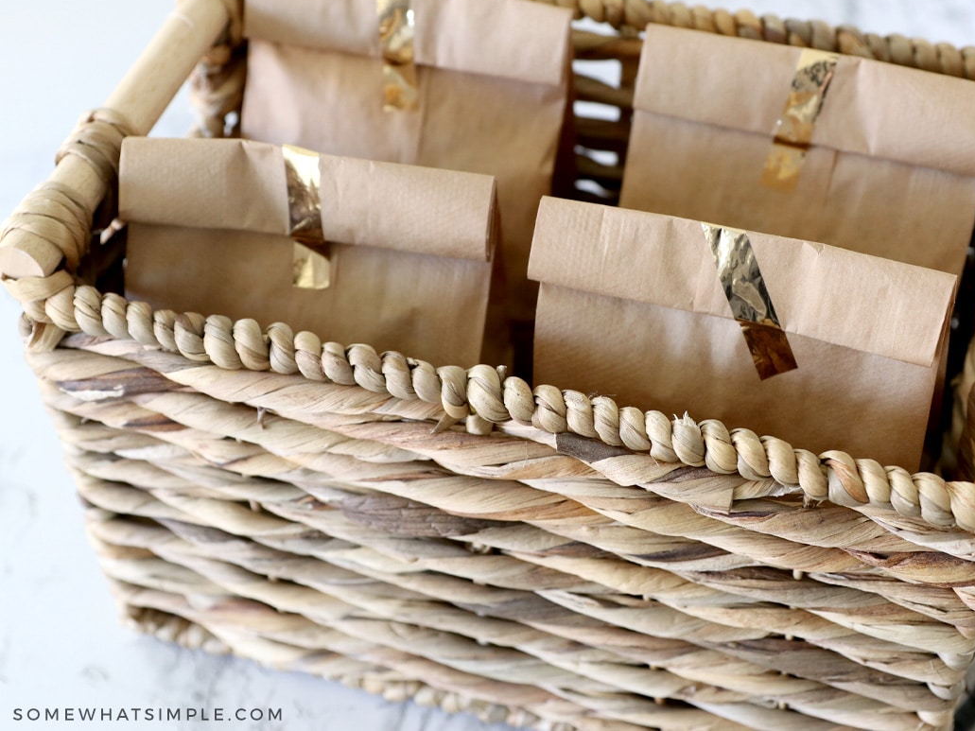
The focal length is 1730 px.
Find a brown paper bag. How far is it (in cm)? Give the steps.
Position in the image: (741, 328)
Edges: (530, 273), (935, 375)
Apparent size = √((935 - 530)² + (375 - 273)²) = 418 px
Actual size ≈ 12.7 cm
Depth = focal length · actual size / apparent size = 1730 · 12.7 / 418 = 52.6 cm
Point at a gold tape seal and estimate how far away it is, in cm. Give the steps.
Position in the image: (749, 300)
Edges: (719, 226), (779, 373)
Apparent size = √((779 - 719)² + (373 - 226)²) = 159 px
Actual size ≈ 4.8 cm
Depth = focal length · actual size / apparent size = 1730 · 4.8 / 159 = 52.2 cm
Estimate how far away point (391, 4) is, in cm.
61.5
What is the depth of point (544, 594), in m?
0.547
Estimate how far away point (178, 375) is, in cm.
50.9
